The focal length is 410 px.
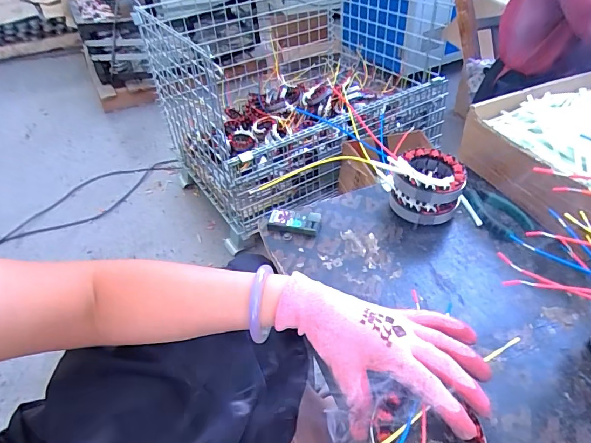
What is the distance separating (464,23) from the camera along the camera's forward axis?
1.063 metres

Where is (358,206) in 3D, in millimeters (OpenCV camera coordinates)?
(88, -21, 566)

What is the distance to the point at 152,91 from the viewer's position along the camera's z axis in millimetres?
2089

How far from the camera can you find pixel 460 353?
0.341 metres

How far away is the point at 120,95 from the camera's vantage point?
85.53 inches

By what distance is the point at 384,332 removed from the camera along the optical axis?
0.332 metres

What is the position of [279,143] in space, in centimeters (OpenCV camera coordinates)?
(-4.5, -21.3, 111.0)

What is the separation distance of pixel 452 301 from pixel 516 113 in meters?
0.309

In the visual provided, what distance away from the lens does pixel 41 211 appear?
160.9 centimetres

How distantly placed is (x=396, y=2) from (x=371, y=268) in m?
1.197

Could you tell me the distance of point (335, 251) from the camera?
50.5 centimetres

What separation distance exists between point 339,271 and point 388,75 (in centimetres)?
124.3

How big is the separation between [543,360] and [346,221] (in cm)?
26.5

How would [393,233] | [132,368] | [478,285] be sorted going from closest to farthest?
1. [132,368]
2. [478,285]
3. [393,233]

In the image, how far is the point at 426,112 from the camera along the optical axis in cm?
132.5

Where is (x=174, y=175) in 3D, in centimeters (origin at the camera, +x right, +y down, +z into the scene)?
(-49.4, -18.6, 166.4)

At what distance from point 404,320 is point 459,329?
0.050 meters

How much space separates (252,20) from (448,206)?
61.68 inches

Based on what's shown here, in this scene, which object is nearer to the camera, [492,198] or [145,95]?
[492,198]

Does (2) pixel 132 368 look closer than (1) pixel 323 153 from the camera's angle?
Yes

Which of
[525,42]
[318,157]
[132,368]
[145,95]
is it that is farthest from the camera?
[145,95]

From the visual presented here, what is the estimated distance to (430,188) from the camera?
48.2 cm

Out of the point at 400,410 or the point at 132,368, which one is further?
the point at 132,368
